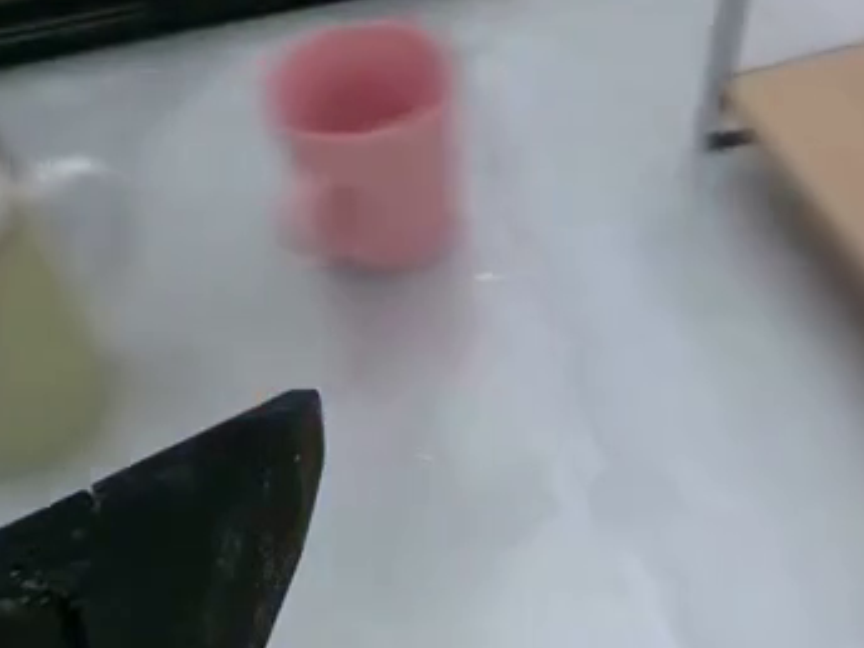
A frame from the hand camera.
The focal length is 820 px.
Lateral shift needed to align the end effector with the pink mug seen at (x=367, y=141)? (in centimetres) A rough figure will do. About 8 cm left, I think.
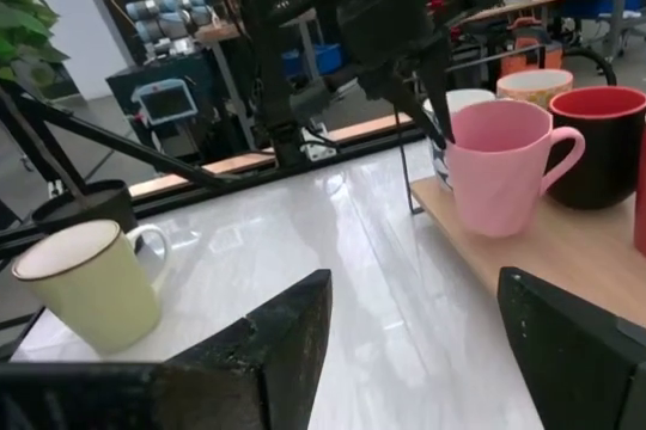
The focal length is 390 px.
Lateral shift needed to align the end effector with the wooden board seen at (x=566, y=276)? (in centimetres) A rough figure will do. About 15 cm right, I think.
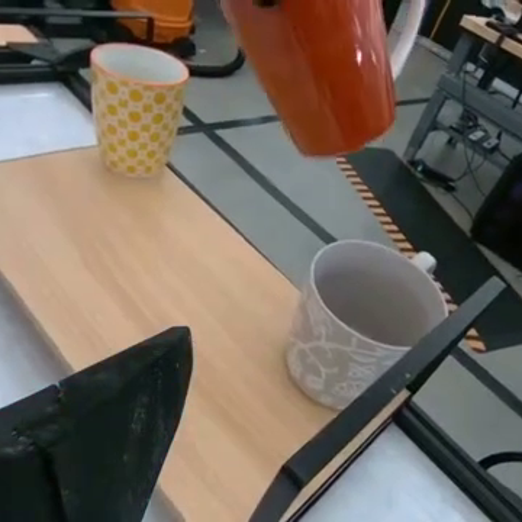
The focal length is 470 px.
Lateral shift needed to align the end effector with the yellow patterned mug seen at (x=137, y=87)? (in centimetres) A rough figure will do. About 16 cm left, I think.
